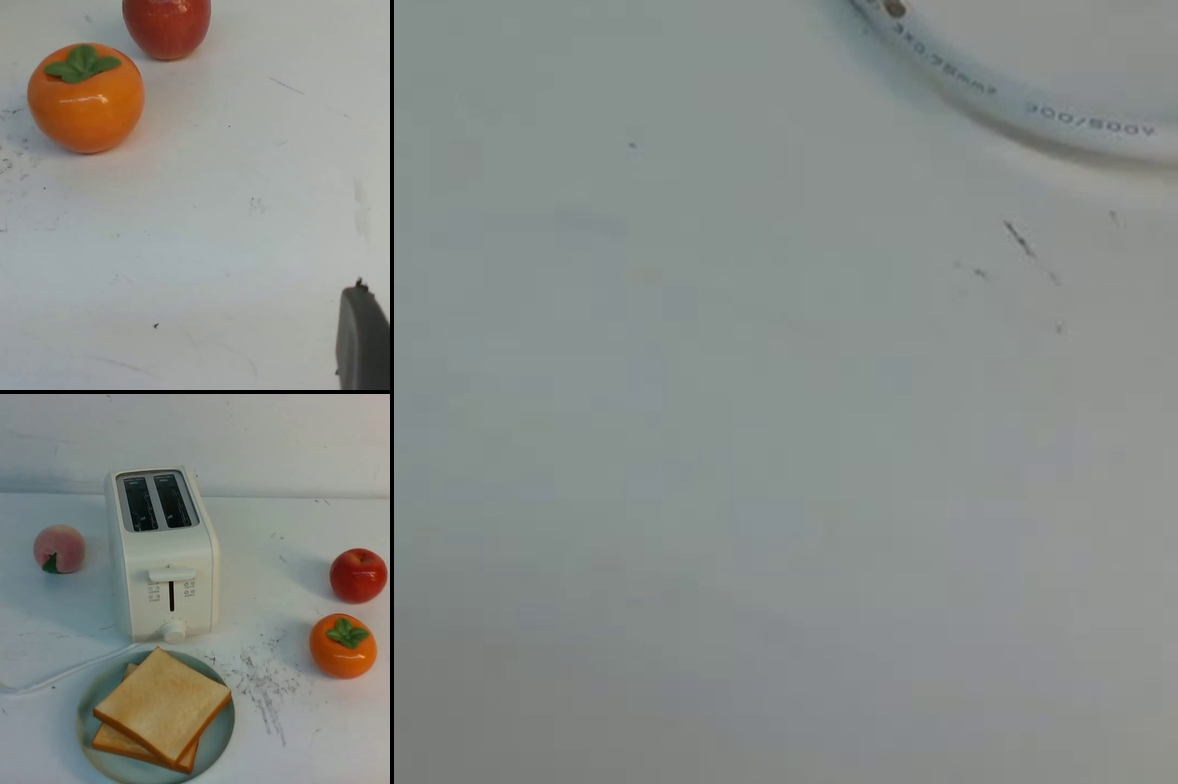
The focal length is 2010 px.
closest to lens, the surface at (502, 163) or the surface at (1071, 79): The surface at (502, 163).
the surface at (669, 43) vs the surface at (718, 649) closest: The surface at (718, 649).
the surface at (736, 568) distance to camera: 0.25 m.
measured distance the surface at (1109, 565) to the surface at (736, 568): 0.06 m.
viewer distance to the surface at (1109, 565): 0.28 m.
